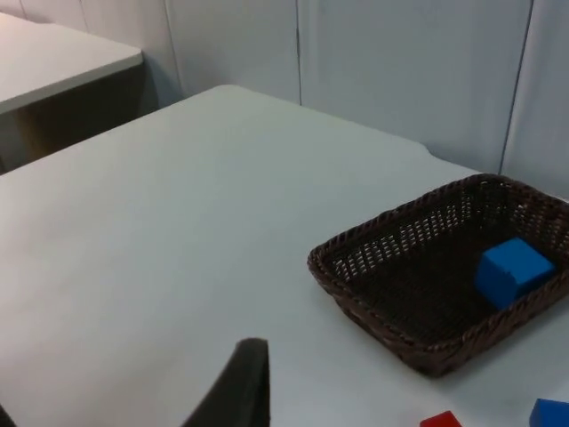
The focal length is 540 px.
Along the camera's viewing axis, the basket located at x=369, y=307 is 49.7 cm out.
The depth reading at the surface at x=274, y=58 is 102.4 cm.
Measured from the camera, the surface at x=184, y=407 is 50.3 cm away.
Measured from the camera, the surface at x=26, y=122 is 153.0 cm away.
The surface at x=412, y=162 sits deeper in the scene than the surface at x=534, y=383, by 34.2 cm.
